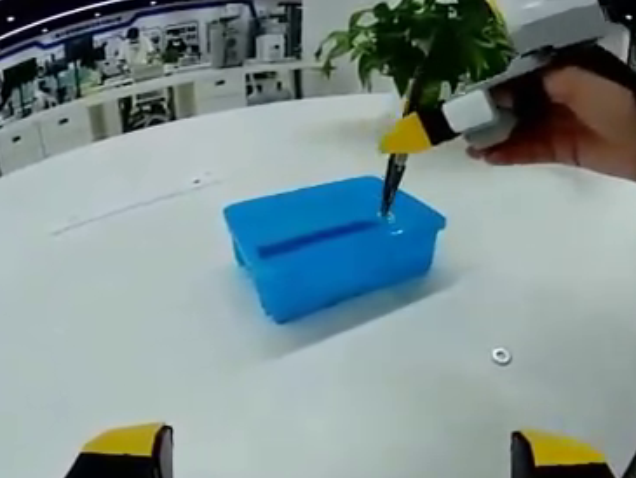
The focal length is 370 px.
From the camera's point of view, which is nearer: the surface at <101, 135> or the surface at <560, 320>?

the surface at <560, 320>

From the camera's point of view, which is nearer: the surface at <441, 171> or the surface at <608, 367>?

the surface at <608, 367>

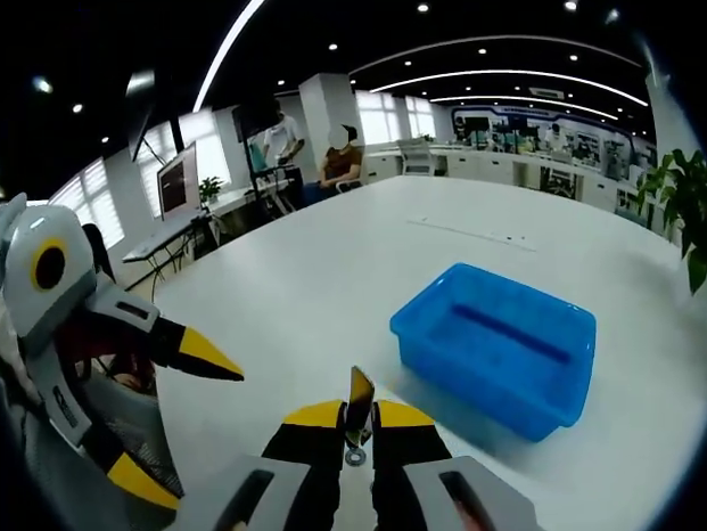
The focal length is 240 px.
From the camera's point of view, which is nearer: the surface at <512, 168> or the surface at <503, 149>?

the surface at <512, 168>

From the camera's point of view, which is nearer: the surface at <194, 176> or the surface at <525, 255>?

the surface at <525, 255>

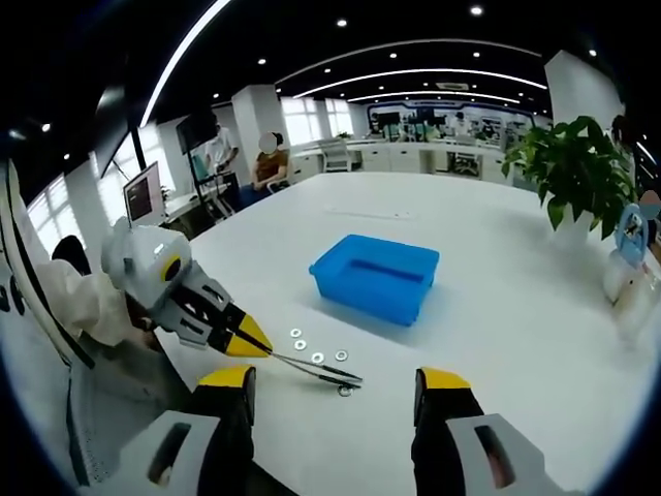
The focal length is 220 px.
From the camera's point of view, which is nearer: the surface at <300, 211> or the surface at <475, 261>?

the surface at <475, 261>

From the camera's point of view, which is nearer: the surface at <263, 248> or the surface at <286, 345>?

the surface at <286, 345>

